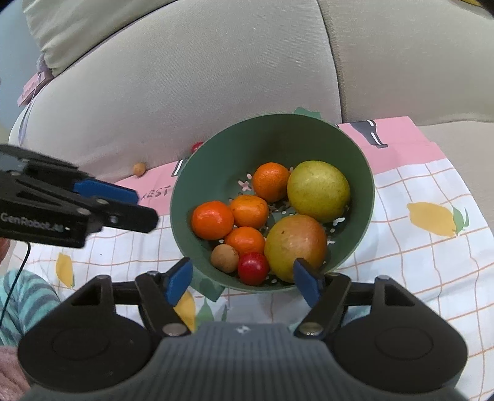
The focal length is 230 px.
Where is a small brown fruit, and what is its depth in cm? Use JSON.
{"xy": [225, 257], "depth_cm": 20.4}
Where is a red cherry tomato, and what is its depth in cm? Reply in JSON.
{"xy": [253, 267], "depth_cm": 19.5}
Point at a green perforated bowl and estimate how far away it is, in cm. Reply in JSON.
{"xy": [262, 138], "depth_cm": 27.1}
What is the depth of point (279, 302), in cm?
20.5
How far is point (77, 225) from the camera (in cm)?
8.9
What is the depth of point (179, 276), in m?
0.103
